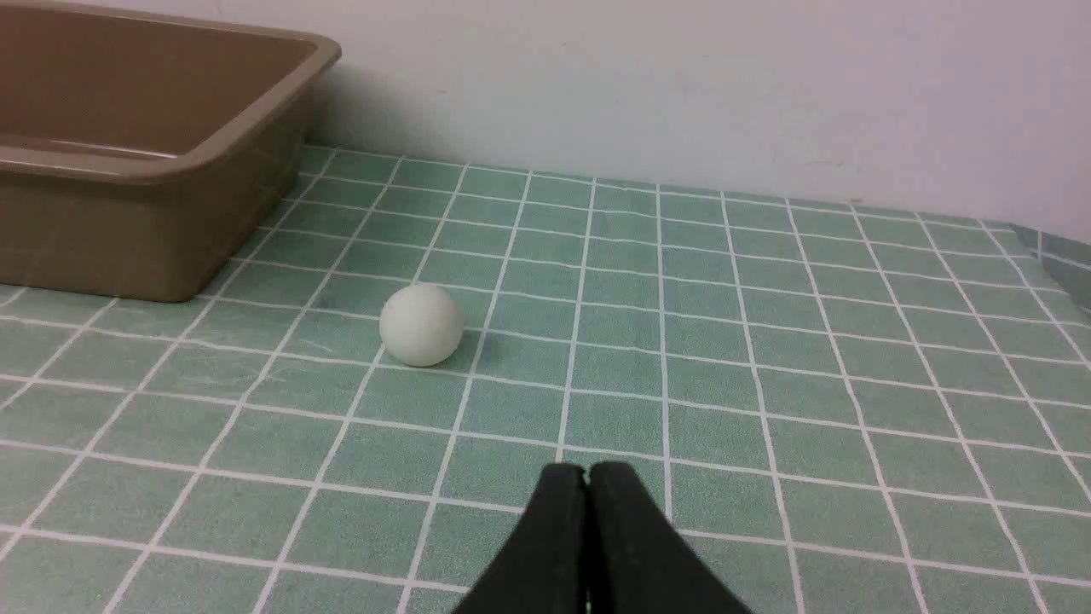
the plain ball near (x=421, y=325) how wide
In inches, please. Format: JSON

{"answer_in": 1.6}

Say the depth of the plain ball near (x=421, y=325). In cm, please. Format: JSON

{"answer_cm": 36.3}

